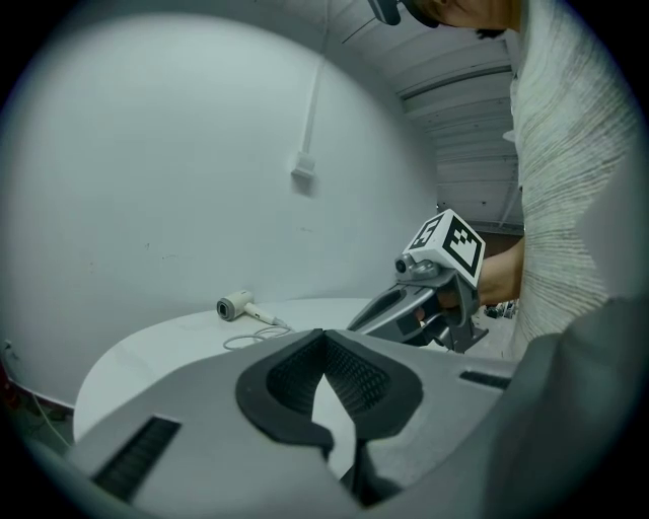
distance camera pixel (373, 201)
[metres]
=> Roughly 0.913 m.
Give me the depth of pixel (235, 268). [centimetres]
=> Roughly 50.5 cm.
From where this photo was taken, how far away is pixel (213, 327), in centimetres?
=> Roughly 35.9 cm.
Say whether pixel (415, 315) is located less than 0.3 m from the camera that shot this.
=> Yes.
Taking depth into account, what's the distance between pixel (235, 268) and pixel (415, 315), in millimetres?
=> Roughly 554 mm.
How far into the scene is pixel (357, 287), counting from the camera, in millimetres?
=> Roughly 927 mm.
